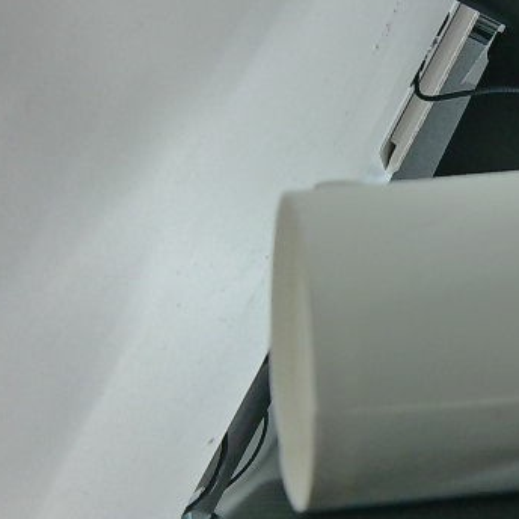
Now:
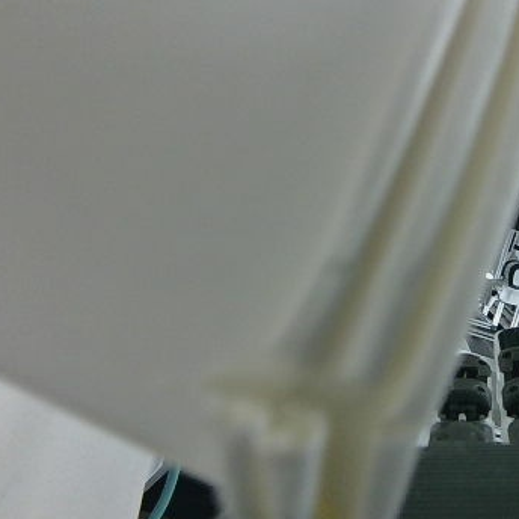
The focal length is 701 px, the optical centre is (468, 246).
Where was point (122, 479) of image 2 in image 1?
out of view
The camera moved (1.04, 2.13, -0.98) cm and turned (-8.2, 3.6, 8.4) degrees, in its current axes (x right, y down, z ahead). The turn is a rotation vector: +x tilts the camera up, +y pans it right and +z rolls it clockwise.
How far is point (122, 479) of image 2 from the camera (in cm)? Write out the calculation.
In image 1: out of view, so can't triangulate
Estimated depth ≈ 43.2 cm
